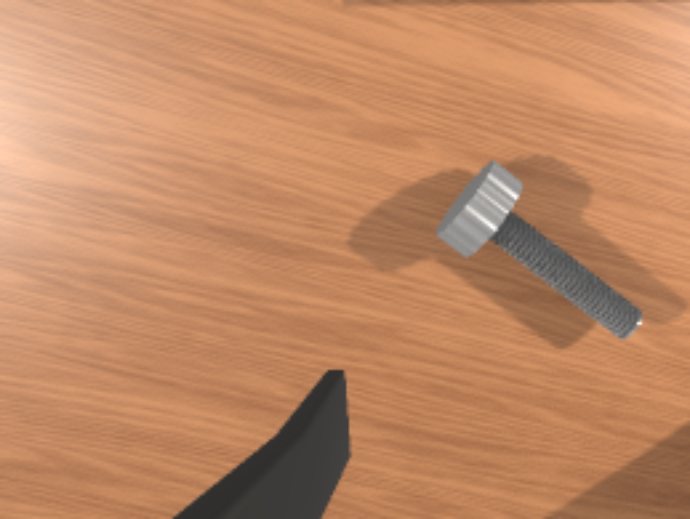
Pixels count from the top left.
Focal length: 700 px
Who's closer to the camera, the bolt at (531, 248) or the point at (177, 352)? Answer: The bolt at (531, 248)
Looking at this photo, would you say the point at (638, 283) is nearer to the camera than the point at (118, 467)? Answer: Yes
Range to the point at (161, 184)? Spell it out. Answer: Thirty-one centimetres
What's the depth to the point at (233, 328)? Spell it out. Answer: Thirty-three centimetres
